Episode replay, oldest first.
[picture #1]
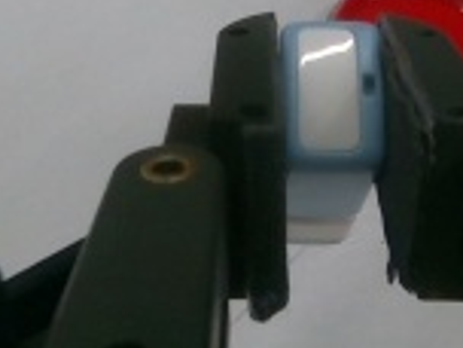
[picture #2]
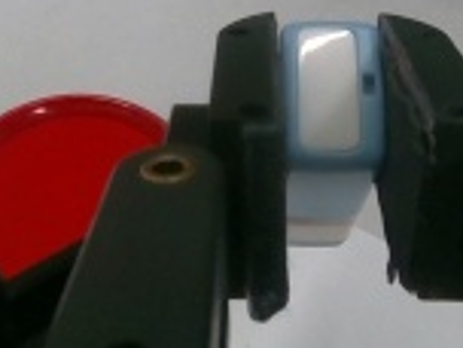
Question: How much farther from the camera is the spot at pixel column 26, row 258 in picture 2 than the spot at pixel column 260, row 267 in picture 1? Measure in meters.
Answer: 0.099 meters.

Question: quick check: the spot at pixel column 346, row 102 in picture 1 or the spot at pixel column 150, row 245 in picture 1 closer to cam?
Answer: The spot at pixel column 150, row 245 in picture 1.

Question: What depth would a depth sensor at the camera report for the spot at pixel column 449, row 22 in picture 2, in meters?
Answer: 0.284 meters.

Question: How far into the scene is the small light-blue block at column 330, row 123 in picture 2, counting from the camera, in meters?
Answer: 0.102 meters.

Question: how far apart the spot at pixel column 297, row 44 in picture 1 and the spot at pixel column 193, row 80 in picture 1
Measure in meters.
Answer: 0.152 meters.

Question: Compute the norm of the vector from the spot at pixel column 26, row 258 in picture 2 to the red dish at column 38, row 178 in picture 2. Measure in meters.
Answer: 0.027 meters.

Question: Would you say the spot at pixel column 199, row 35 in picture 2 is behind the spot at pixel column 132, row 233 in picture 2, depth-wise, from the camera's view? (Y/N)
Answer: Y.

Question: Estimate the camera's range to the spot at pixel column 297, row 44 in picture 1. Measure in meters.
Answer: 0.106 meters.

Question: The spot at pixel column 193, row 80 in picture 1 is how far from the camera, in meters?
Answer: 0.256 meters.

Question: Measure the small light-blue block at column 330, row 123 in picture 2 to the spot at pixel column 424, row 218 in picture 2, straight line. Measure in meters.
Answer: 0.023 meters.

